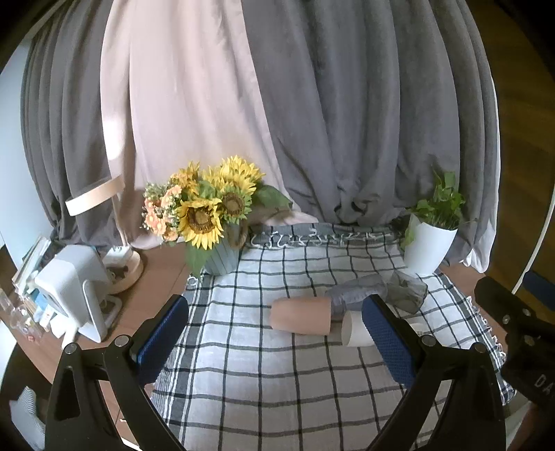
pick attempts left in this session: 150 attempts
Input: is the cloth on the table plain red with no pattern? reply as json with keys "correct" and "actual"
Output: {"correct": false, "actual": "the cloth is white with a dark grid pattern"}
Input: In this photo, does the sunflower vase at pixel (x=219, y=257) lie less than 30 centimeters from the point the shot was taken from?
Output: No.
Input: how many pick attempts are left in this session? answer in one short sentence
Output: there are 150 attempts left in this session.
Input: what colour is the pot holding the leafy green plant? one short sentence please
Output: the pot with the leafy green plant is white.
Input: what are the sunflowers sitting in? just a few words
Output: in a grey vase
